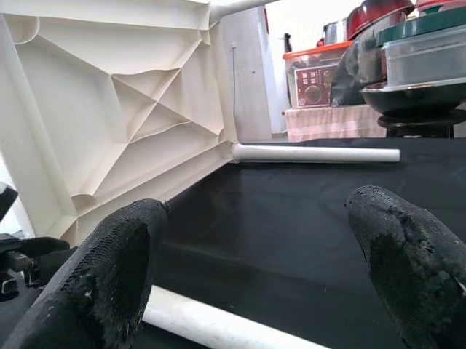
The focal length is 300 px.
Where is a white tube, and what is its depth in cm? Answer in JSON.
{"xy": [243, 153], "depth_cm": 69.1}
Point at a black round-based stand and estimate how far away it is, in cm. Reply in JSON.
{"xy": [426, 126], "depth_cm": 97.5}
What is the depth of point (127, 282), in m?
0.069
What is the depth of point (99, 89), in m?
0.374
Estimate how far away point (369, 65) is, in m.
1.285
